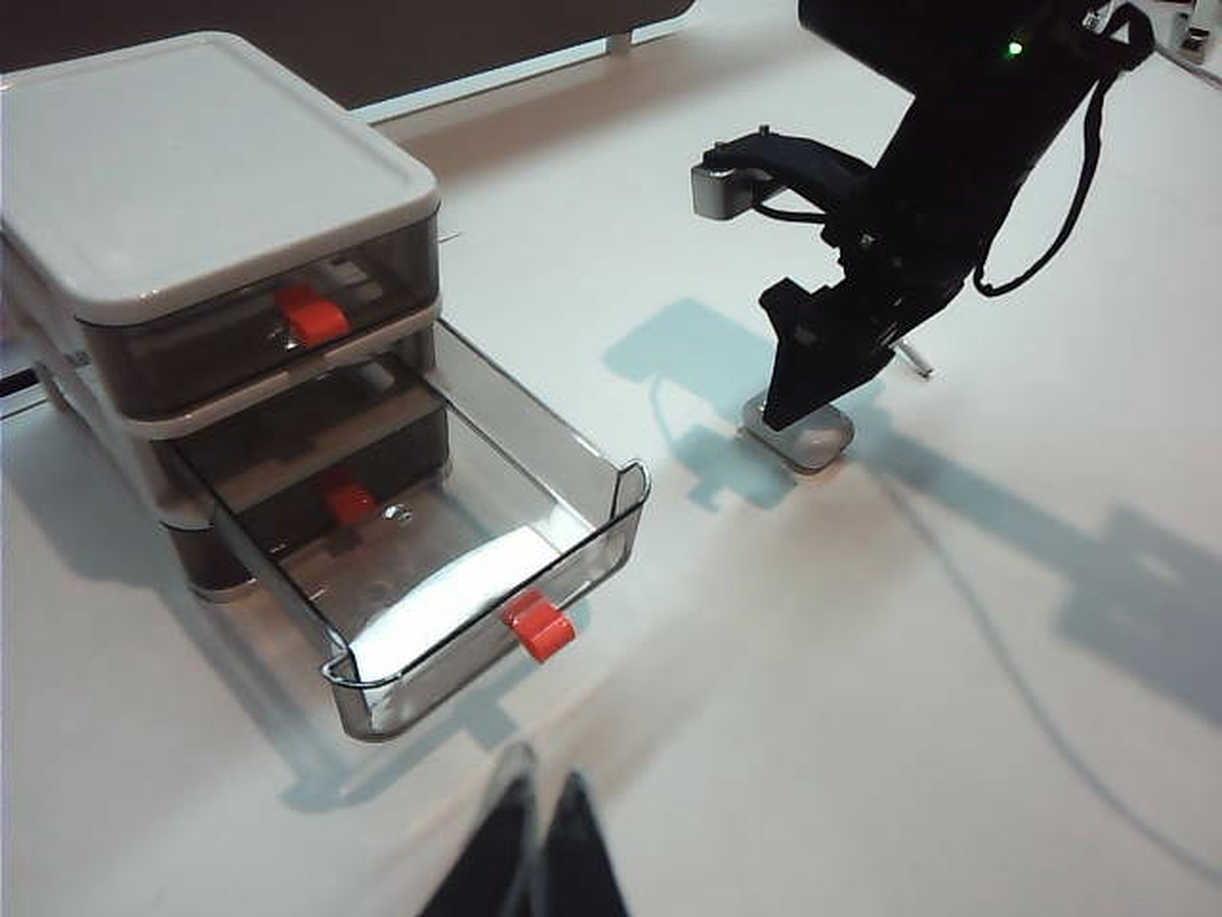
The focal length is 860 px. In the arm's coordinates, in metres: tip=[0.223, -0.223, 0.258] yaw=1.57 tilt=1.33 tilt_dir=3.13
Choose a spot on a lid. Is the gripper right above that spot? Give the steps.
Lid: pixel (180, 170)
Where the gripper would land: below the picture
Error right in the picture ≈ -0.151 m
Error up in the picture ≈ 0.254 m
Picture right, in the arm's axes = (cos(yaw), sin(yaw)) = (cos(1.57), sin(1.57)) = (0.001, 1.000)
Picture up, in the arm's axes = (-sin(yaw), cos(yaw)) = (-1.000, 0.001)
Move = error right · picture right + error up · picture up = -0.151 · (0.001, 1.000) + 0.254 · (-1.000, 0.001) = (-0.254, -0.151) m
Target = tip + move = (0.223, -0.223) + (-0.254, -0.151) = (-0.031, -0.374) m
Length of the move = √((-0.254)² + (-0.151)²) = 0.295 m
Lined up (within 0.02 m)? 0.295 ≥ 0.02, so no
